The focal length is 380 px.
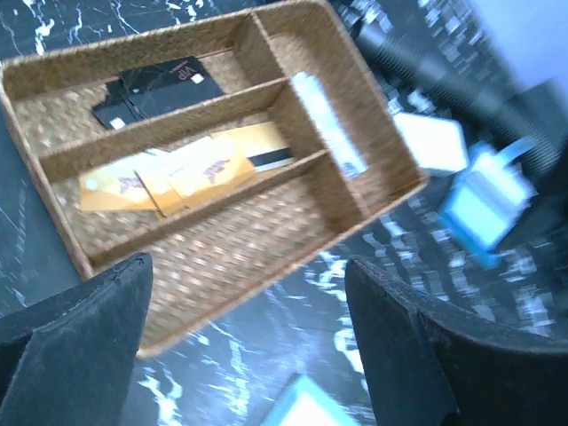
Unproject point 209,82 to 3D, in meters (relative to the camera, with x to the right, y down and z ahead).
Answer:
(-0.080, -0.139, 0.406)

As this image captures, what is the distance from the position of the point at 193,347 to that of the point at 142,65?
0.284 m

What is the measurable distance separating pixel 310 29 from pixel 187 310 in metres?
0.359

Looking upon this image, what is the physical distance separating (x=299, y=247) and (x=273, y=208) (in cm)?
5.0

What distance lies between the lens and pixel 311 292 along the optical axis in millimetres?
404

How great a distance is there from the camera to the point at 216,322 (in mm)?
354

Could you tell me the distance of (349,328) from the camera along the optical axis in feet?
1.350

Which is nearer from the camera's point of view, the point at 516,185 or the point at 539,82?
the point at 516,185

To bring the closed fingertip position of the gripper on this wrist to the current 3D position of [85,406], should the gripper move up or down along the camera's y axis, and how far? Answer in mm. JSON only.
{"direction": "down", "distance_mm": 28}

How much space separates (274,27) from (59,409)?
1.511 ft

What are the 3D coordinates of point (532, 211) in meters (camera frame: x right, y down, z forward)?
(0.218, -0.001, 0.355)

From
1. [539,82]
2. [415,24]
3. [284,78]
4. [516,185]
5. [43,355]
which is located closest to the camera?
[43,355]

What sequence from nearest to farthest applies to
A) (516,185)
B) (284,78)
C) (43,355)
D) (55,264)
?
(43,355), (55,264), (284,78), (516,185)

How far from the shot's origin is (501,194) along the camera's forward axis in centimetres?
55.0

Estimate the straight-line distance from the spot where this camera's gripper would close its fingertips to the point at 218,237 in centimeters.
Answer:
23.3

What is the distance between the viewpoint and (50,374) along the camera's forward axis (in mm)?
72

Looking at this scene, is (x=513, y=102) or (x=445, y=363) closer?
(x=445, y=363)

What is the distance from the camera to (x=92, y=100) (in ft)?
1.174

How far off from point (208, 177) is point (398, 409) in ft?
1.022

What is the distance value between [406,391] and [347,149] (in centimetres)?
40.1

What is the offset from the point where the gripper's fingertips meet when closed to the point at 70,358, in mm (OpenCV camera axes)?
(-33, 13, -68)

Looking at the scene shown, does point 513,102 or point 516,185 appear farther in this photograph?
point 513,102

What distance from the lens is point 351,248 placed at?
0.442 meters

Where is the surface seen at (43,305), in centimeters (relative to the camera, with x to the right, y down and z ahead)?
(-5.8, 2.3, 8.8)

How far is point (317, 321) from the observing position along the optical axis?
1.307ft

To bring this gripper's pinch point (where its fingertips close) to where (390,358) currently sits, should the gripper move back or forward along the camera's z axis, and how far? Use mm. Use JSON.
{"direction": "back", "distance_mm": 45}

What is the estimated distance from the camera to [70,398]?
0.263ft
